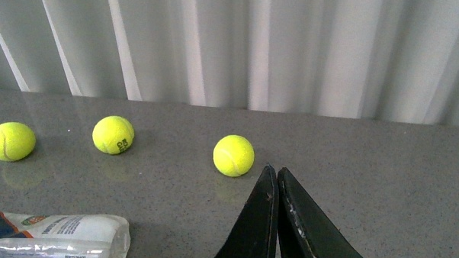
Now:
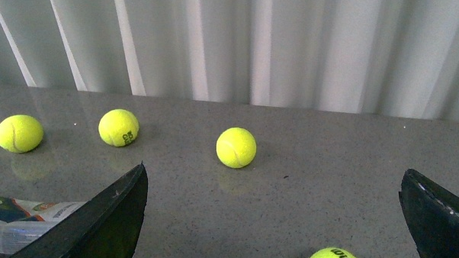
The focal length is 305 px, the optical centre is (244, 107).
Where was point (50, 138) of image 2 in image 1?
[43, 146]
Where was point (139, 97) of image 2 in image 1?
[135, 102]
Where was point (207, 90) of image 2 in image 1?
[203, 95]
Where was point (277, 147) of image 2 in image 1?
[276, 154]
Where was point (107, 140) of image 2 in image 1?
[101, 147]
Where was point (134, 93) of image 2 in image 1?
[130, 98]
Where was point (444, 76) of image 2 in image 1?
[445, 81]
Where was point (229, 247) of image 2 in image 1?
out of view
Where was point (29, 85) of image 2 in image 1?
[22, 89]
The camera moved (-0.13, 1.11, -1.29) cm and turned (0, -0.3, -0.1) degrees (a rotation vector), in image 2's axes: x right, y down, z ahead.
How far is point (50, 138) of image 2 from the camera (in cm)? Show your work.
In image 1: (43, 146)
Lens distortion: small
Corrected for the turn = (43, 146) rotated by (0, 0.3, 0.1) degrees = (45, 146)
Shift in y = 146 - 138 = 8 px, too small to triangulate
Estimated depth: about 59.5 cm
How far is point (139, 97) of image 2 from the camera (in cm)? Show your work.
In image 1: (135, 102)
Lens distortion: small
Corrected for the turn = (135, 102) rotated by (0, 0.3, 0.1) degrees = (137, 102)
Shift in y = 102 - 97 = 5 px, too small to triangulate
Estimated depth: about 74.5 cm
